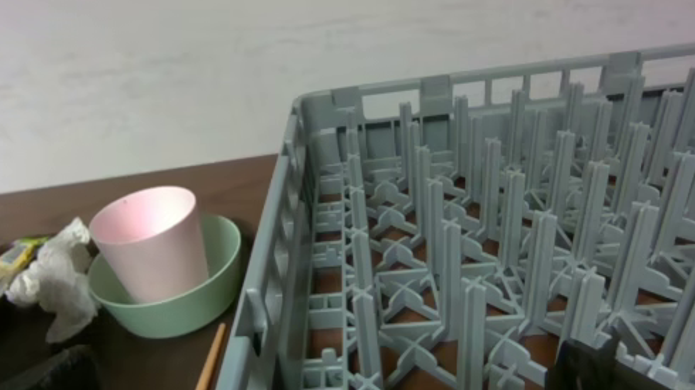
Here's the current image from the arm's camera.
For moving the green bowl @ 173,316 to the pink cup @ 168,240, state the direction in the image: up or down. up
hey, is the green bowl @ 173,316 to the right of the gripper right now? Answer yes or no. No.
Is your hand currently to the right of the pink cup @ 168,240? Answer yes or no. Yes.
